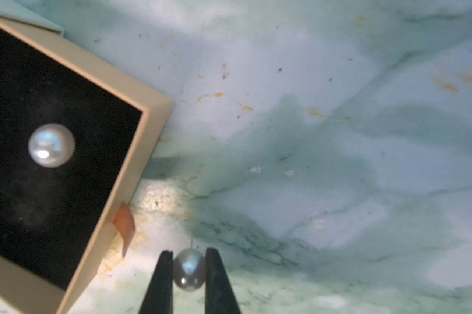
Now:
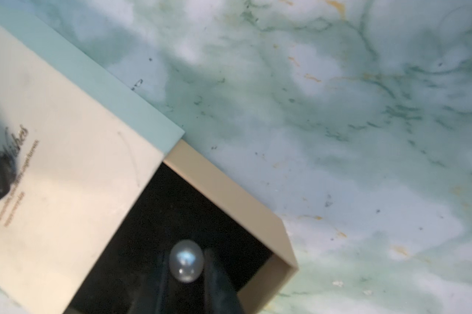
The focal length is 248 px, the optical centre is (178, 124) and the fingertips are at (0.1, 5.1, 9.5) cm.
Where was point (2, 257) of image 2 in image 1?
out of view
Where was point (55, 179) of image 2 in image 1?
out of view
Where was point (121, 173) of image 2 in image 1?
out of view
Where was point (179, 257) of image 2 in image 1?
[38, 138]
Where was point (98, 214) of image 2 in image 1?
out of view
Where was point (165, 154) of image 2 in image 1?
out of view
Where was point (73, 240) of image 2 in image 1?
out of view
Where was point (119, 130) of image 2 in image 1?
out of view
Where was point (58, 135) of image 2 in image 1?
out of view
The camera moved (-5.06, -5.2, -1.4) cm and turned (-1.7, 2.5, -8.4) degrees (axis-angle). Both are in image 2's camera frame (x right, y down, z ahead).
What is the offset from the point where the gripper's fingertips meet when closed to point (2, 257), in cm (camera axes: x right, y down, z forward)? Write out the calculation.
Match in image 1: out of view, so can't triangulate
Depth ~ 10.5 cm
Right of the camera ~ -7.6 cm
Down from the camera ~ 5.3 cm
Offset = (right, down, depth) - fingertips = (-7.6, 5.3, 10.5) - (0.1, 5.1, 9.5) = (-7.7, 0.2, 1.0) cm
Between the fingers? no
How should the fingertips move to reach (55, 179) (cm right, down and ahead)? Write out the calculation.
Match in image 1: out of view, so can't triangulate
Depth ~ 9.4 cm
Right of the camera = (x - centre x) * depth / focal length = (55 - 178) * 9.4 / 248 = -4.7 cm
Down from the camera = (y - centre y) * depth / focal length = (179 - 124) * 9.4 / 248 = 2.1 cm
Offset = (right, down, depth) - fingertips = (-4.7, 2.1, 9.4) - (0.1, 5.1, 9.5) = (-4.8, -3.0, -0.1) cm
Between the fingers? no
